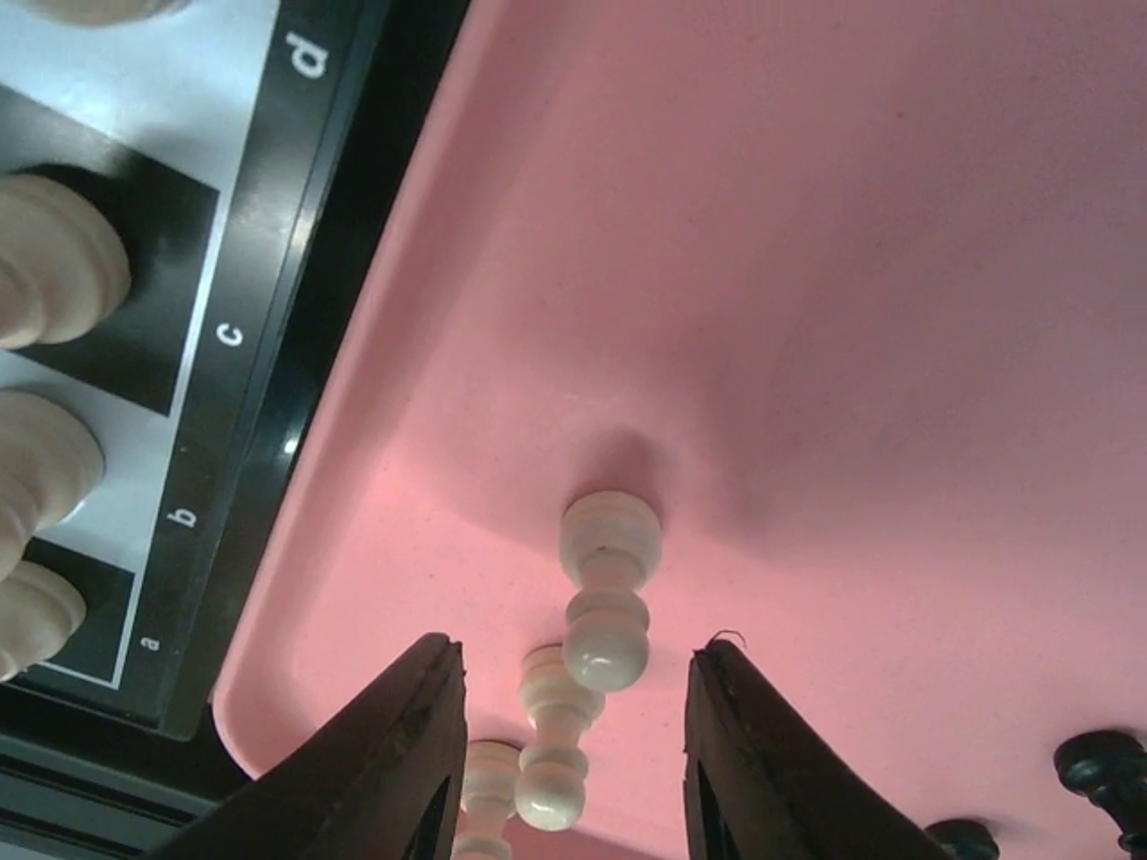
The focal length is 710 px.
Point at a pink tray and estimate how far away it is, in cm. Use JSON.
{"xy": [785, 269], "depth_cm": 8.5}
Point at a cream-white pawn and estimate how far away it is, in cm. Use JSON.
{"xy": [612, 533], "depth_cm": 10.2}
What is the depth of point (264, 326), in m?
0.079
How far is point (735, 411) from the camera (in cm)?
9.7
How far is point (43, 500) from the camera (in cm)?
8.3
